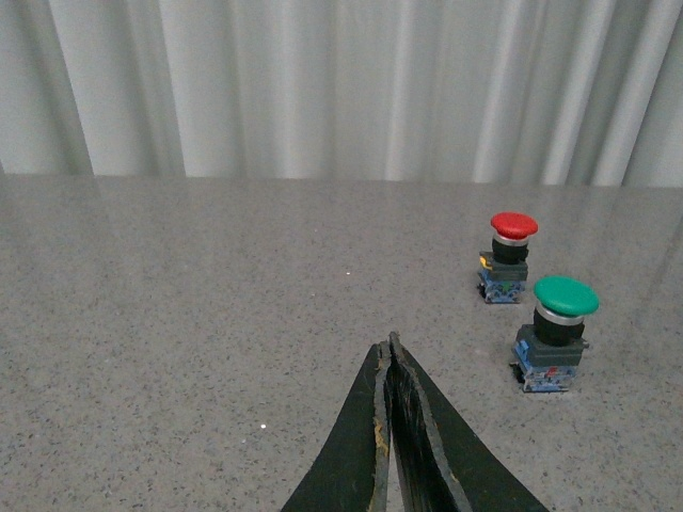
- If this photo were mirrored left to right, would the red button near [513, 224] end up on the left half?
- Yes.
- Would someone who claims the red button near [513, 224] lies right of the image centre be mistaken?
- No.
